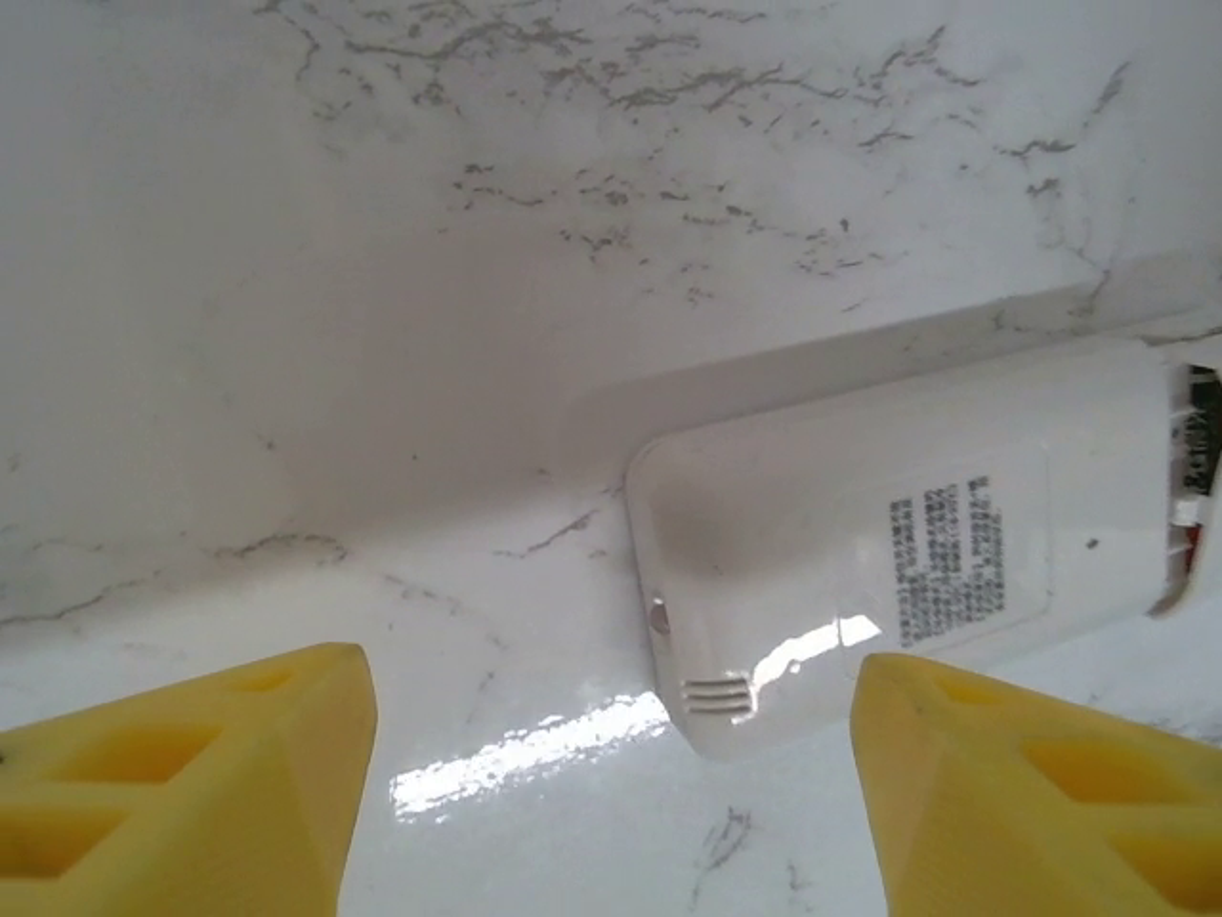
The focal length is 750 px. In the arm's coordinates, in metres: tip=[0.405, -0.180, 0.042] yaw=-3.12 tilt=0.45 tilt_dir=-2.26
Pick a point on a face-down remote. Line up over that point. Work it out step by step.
Face-down remote: at (860, 554)
Spot straight below the gripper: (563, 604)
Offset right in the image ≈ 0.043 m
Offset up in the image ≈ 0.010 m
Image right, in the arm's axes = (cos(yaw), sin(yaw)) = (cos(-3.12), sin(-3.12)) = (-1.000, -0.022)
Image up, in the arm's axes = (-sin(yaw), cos(yaw)) = (0.022, -1.000)
Move = offset right · image right + offset up · image up = 0.043 · (-1.000, -0.022) + 0.010 · (0.022, -1.000) = (-0.043, -0.011) m
New position = tip + move = (0.405, -0.180) + (-0.043, -0.011) = (0.362, -0.191) m
Distance to move = √((-0.043)² + (-0.011)²) = 0.044 m
Lined up before moving (within 0.02 m)? 0.044 ≥ 0.02, so no
